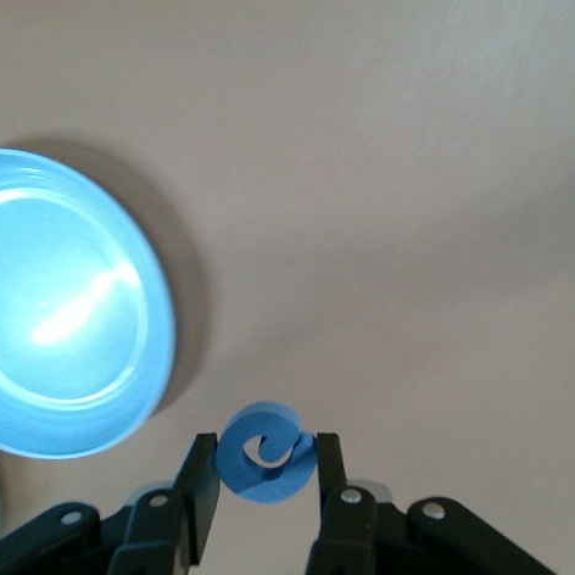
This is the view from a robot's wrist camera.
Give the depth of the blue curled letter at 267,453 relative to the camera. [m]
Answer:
Seen from the camera, the blue curled letter at 267,453 lies at a depth of 0.147 m.
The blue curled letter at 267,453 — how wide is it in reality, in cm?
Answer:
The real width of the blue curled letter at 267,453 is roughly 3.1 cm.
